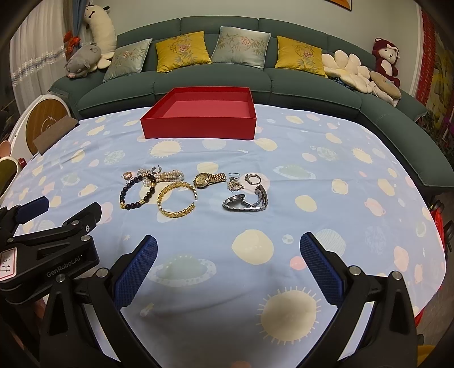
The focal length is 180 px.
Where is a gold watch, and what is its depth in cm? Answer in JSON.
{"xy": [204, 179], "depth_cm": 25.2}
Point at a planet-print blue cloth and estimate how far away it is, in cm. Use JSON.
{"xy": [229, 293], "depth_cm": 15.3}
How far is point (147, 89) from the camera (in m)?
0.89
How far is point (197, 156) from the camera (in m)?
0.31
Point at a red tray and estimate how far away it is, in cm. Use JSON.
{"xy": [188, 111], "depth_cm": 45.1}
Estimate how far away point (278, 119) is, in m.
0.42
